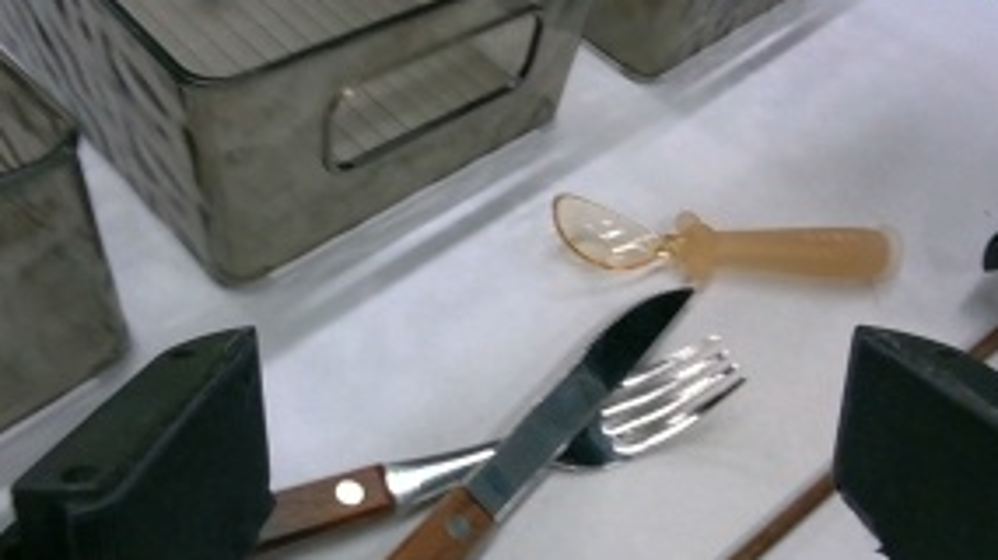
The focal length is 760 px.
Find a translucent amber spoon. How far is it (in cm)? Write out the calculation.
Position in the image: (810, 253)
Endpoints: (558, 229), (892, 267)
Size in the image = sqrt((892 - 558)^2 + (267 - 229)^2) = 336 px
True size ≈ 12.0 cm
Depth = focal length * true size / size in the image = 760 * 12.0 / 336 = 27.1 cm
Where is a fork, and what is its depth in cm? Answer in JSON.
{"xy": [677, 386], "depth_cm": 23.4}
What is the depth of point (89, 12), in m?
0.186
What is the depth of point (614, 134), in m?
0.300
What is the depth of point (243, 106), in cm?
17.4
